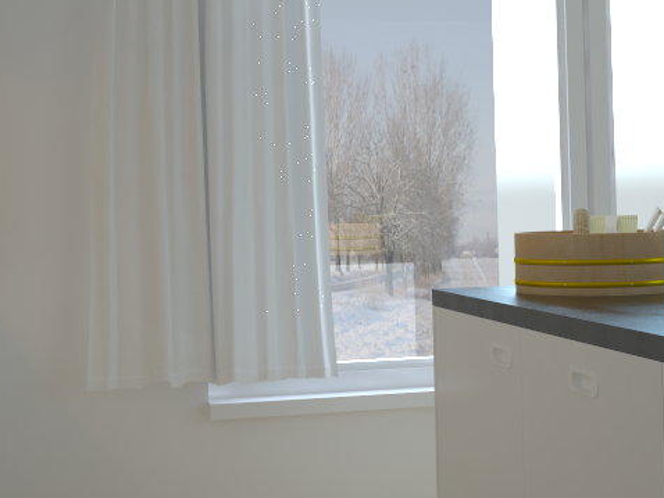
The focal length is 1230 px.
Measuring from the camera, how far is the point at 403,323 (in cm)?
420

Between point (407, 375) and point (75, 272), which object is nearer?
point (75, 272)

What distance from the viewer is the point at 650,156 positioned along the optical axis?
4387mm

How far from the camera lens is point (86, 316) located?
12.8 feet

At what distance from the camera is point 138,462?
3.94 metres

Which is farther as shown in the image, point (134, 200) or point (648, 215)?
point (648, 215)

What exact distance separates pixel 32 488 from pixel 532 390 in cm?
201

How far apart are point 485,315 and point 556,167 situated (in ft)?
5.76

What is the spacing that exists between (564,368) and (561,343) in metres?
0.05

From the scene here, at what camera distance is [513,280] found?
4288mm

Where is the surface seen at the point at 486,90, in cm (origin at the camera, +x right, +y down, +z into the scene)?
(54, -55, 425)

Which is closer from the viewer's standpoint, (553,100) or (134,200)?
(134,200)

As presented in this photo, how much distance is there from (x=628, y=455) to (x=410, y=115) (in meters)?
2.33

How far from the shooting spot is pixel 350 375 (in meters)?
4.14

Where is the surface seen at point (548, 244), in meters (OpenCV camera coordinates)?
(0.48, -0.01, 2.75)

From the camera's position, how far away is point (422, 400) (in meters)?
4.08

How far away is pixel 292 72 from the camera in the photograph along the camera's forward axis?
3.96m

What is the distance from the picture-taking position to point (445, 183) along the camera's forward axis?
4.22m

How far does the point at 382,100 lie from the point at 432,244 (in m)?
0.52

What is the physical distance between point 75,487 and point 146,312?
588mm

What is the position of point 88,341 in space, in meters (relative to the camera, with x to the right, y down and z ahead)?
(-0.76, 0.29, 3.89)
